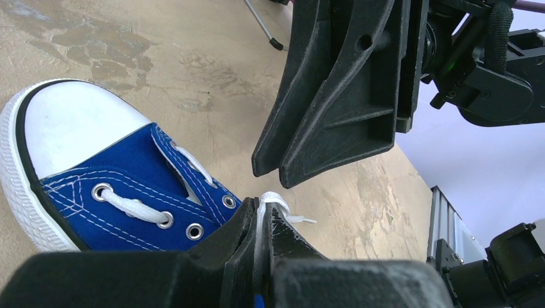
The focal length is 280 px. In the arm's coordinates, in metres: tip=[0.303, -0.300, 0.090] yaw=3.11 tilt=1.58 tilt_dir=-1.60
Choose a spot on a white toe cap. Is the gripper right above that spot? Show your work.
White toe cap: pixel (80, 119)
Going straight down, the gripper lands at: (194, 252)
Error right in the picture ≈ -0.096 m
Error up in the picture ≈ 0.032 m
Picture right, in the arm's axes = (cos(yaw), sin(yaw)) = (cos(3.11), sin(3.11)) = (-1.000, 0.032)
Picture up, in the arm's axes = (-sin(yaw), cos(yaw)) = (-0.032, -1.000)
Move = error right × picture right + error up × picture up = -0.096 × (-1.000, 0.032) + 0.032 × (-0.032, -1.000) = (0.095, -0.035) m
New position = tip + move = (0.303, -0.300) + (0.095, -0.035) = (0.398, -0.335) m
Length of the move = √(0.095² + (-0.035)²) = 0.101 m
Lined up (within 0.02 m)? 0.101 ≥ 0.02, so no
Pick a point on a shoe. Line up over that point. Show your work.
Shoe: pixel (108, 189)
Going straight down, the gripper lands at: (194, 252)
Error right in the picture ≈ -0.068 m
Error up in the picture ≈ 0.000 m
Picture right, in the arm's axes = (cos(yaw), sin(yaw)) = (cos(3.11), sin(3.11)) = (-1.000, 0.032)
Picture up, in the arm's axes = (-sin(yaw), cos(yaw)) = (-0.032, -1.000)
Move = error right × picture right + error up × picture up = -0.068 × (-1.000, 0.032) + 0.000 × (-0.032, -1.000) = (0.068, -0.002) m
New position = tip + move = (0.303, -0.300) + (0.068, -0.002) = (0.371, -0.302) m
Length of the move = √(0.068² + (-0.002)²) = 0.068 m
Already lined up (within 0.02 m)? 0.068 ≥ 0.02, so no
